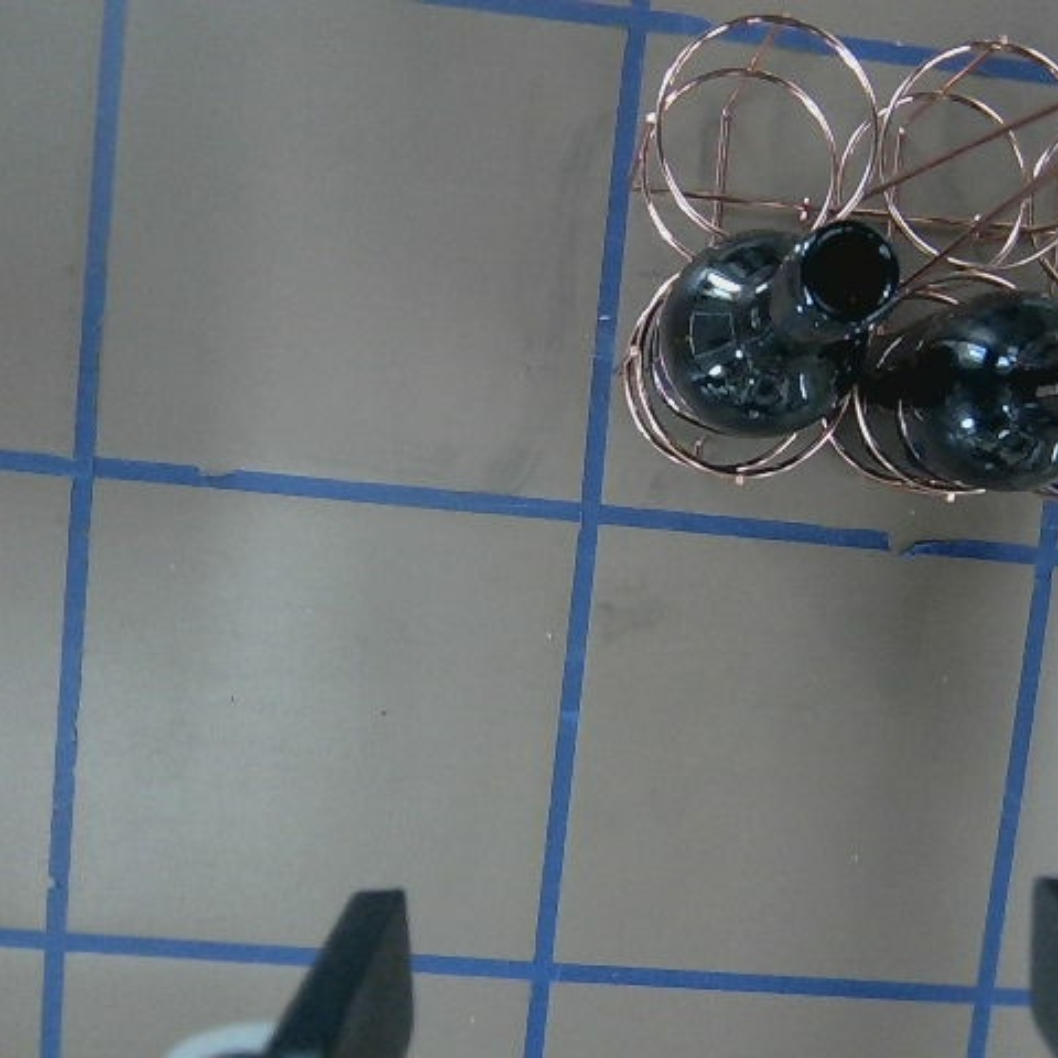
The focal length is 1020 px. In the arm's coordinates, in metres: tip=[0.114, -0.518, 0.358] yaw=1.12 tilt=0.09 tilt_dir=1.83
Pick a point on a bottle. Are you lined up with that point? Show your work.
Bottle: at (743, 309)
Spot straight below the gripper: (618, 619)
Error right in the image ≈ 0.035 m
Error up in the image ≈ 0.123 m
Image right, in the arm's axes = (cos(yaw), sin(yaw)) = (cos(1.12), sin(1.12)) = (0.436, 0.900)
Image up, in the arm's axes = (-sin(yaw), cos(yaw)) = (-0.900, 0.436)
Move = error right × image right + error up × image up = 0.035 × (0.436, 0.900) + 0.123 × (-0.900, 0.436) = (-0.095, 0.085) m
New position = tip + move = (0.114, -0.518) + (-0.095, 0.085) = (0.019, -0.433) m
Length of the move = √((-0.095)² + 0.085²) = 0.127 m
Lined up (within 0.02 m)? 0.127 ≥ 0.02, so no
